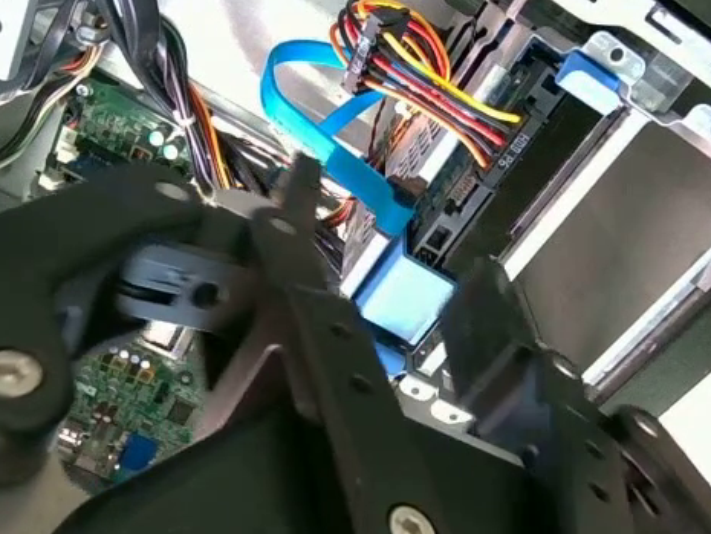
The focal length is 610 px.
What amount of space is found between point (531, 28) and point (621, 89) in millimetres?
32

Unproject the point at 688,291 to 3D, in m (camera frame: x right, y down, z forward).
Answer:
(0.098, 0.007, 0.178)

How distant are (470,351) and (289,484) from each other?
77mm

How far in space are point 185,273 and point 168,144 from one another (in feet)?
0.76

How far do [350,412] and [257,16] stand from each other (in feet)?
0.90

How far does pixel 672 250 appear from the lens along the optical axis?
219mm

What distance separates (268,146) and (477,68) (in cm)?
11.9

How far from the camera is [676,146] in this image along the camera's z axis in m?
0.24

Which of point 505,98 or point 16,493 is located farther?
point 505,98

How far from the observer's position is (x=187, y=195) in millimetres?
109

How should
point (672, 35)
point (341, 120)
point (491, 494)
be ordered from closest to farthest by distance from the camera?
point (491, 494), point (672, 35), point (341, 120)

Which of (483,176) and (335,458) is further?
(483,176)

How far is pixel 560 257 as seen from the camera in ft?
0.97

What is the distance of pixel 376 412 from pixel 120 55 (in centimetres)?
28.7

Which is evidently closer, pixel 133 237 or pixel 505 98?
pixel 133 237

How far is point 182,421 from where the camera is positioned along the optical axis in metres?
0.42

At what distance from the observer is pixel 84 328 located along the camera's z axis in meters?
0.10

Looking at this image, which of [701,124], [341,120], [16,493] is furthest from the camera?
[341,120]

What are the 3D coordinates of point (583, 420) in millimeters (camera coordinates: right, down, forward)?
(40, 27, 107)

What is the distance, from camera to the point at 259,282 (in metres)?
0.11

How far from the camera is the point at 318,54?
0.19 m

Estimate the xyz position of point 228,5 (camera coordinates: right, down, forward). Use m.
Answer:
(-0.064, -0.131, 0.304)

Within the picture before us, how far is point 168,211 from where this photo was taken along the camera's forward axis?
0.336 feet
